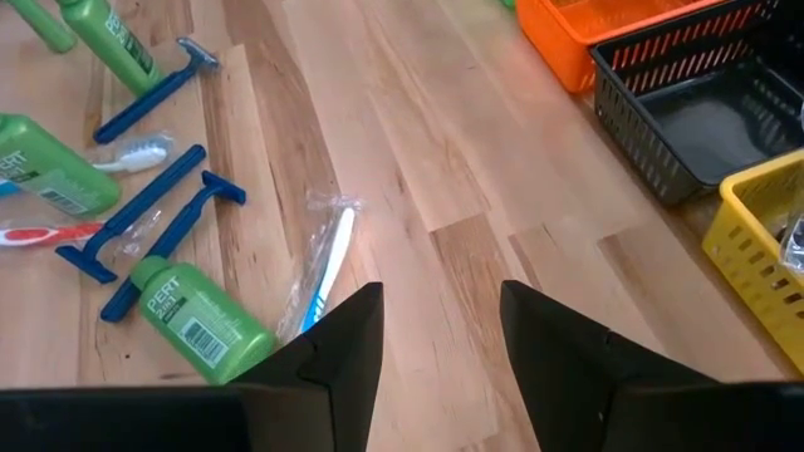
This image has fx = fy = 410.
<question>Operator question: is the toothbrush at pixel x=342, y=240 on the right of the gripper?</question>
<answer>No</answer>
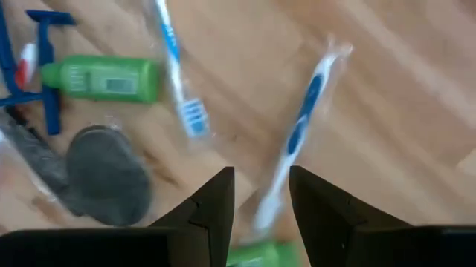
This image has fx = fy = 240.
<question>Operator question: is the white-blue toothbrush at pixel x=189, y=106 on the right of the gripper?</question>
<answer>No</answer>
